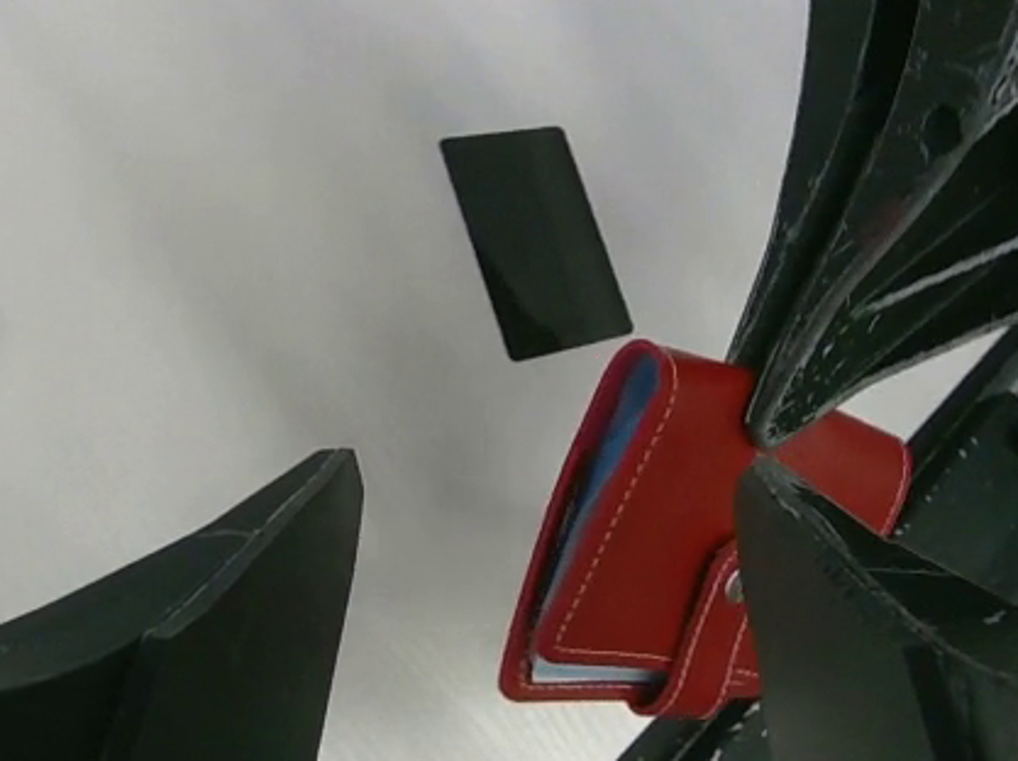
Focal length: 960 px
<question>If a sonar at the camera pinged, whose echo would come back first, the thin black rectangular card at column 552, row 286 or the red folding wallet?</question>
<answer>the red folding wallet</answer>
<question>A caption banner slides in from one edge of the photo. From which edge, bottom or top, must it come to cover the red folding wallet before the thin black rectangular card at column 552, row 286?</question>
<answer>bottom</answer>
<question>Plotting raw top-origin pixel (x, y) centers on a standard y-up chart, which point sits nearer the chart's bottom, the thin black rectangular card at column 552, row 286 or the red folding wallet?</question>
<answer>the thin black rectangular card</answer>
<question>In a depth image where larger numbers mean farther from the camera, which would have the larger value, the thin black rectangular card at column 552, row 286 or the red folding wallet?</question>
<answer>the thin black rectangular card</answer>
